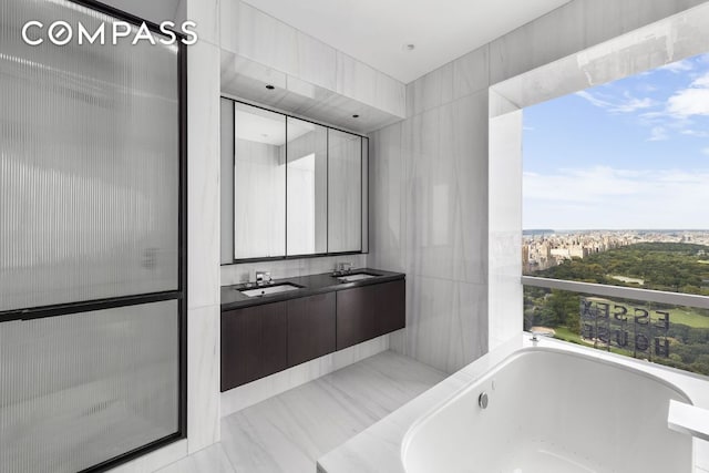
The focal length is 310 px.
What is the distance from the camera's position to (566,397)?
1780 mm

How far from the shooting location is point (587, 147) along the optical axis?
231cm

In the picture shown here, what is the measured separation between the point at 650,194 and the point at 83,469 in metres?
3.58

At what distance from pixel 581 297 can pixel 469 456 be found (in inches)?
61.1

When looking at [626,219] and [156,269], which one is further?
[626,219]

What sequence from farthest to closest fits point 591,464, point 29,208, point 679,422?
point 591,464, point 29,208, point 679,422

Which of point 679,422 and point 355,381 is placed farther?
point 355,381

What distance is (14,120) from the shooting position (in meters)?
1.30

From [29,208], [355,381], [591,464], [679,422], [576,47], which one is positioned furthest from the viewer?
[355,381]

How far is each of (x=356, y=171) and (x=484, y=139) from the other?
4.21 feet

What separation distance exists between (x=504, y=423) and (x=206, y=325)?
1761mm

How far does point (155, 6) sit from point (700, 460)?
3350 mm

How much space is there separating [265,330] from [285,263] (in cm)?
79

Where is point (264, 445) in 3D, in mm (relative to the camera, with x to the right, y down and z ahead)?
(-532, 1233, 1831)

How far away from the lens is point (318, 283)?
8.55 ft

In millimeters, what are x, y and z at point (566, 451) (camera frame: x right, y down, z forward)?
(1160, 1175, 1700)

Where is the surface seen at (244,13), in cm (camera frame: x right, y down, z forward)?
(-70, -141, 197)

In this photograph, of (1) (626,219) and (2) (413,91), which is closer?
(1) (626,219)

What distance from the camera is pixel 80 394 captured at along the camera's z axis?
1452 mm

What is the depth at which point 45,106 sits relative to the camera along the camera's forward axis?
4.48 ft

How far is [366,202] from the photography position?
335 cm

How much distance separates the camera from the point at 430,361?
9.44 ft

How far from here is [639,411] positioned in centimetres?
155
